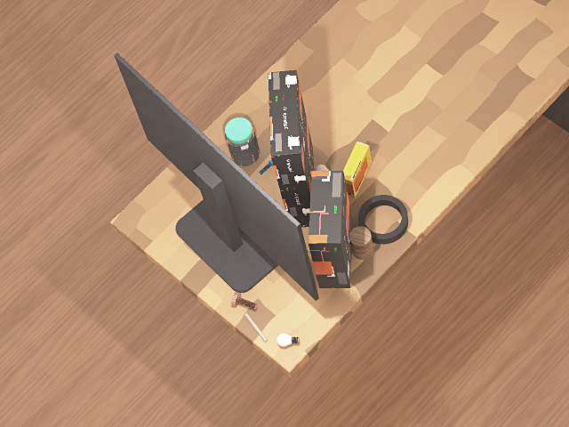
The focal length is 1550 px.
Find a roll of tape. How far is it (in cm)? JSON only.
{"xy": [388, 202], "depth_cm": 312.0}
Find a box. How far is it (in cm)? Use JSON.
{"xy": [356, 168], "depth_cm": 310.1}
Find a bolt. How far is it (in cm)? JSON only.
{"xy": [241, 301], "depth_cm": 305.6}
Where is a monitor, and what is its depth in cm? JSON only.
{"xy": [233, 201], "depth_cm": 293.9}
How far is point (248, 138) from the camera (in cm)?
313.1
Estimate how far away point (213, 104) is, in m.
4.089
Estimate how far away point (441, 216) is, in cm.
312.6
